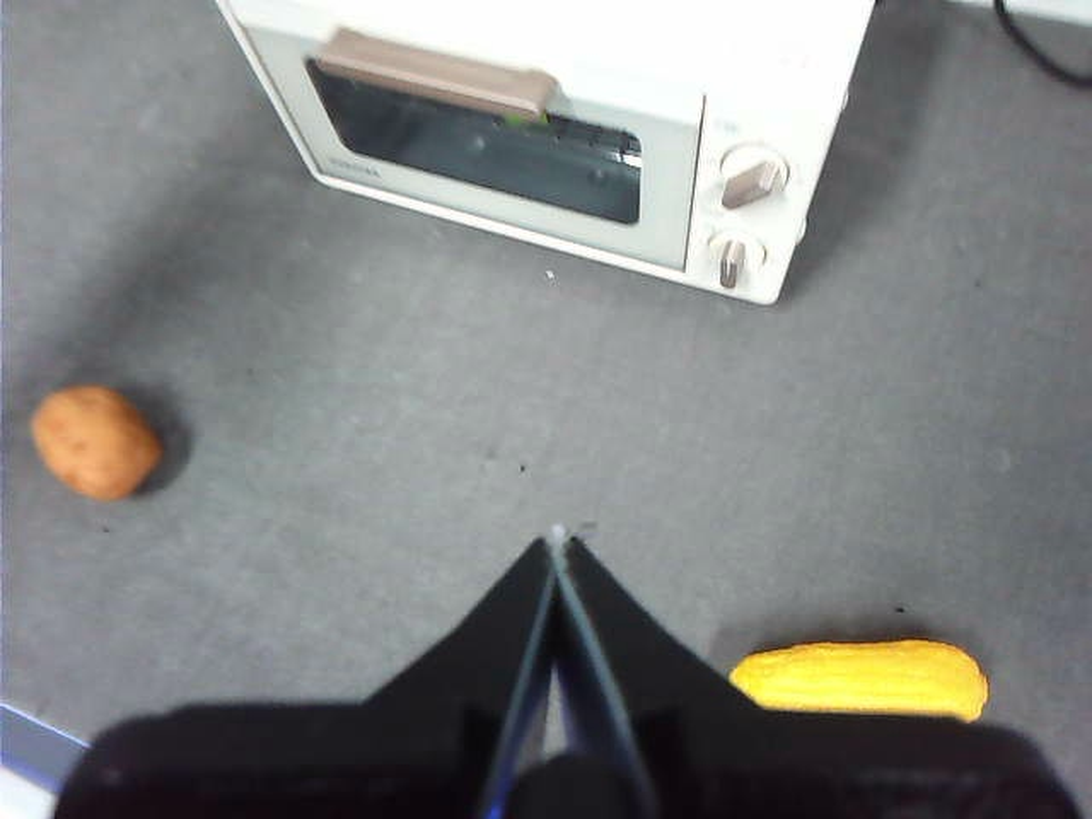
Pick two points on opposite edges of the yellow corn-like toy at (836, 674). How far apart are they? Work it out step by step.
Actual span ≈ 13.2 cm
Edges: (736, 668), (986, 683)
Apparent span = sqrt((986 - 736)^2 + (683 - 668)^2) = 250 px
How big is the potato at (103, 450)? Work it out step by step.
Actual span ≈ 8.0 cm
Edges: (50, 397), (138, 485)
Apparent span = sqrt((138 - 50)^2 + (485 - 397)^2) = 124 px
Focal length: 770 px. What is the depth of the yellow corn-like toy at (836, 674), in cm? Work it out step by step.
Depth = focal length * actual span / apparent span = 770 * 13.2 / 250 = 40.7 cm
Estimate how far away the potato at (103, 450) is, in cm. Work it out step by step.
Depth = focal length * actual span / apparent span = 770 * 8.0 / 124 = 49.7 cm
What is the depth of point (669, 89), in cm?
38.7
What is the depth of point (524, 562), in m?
0.117
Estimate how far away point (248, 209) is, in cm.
62.0
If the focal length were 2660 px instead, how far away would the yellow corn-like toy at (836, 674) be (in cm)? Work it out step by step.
Depth = focal length * actual span / apparent span = 2660 * 13.2 / 250 = 140.4 cm
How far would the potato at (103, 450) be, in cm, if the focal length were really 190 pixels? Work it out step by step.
Depth = focal length * actual span / apparent span = 190 * 8.0 / 124 = 12.3 cm
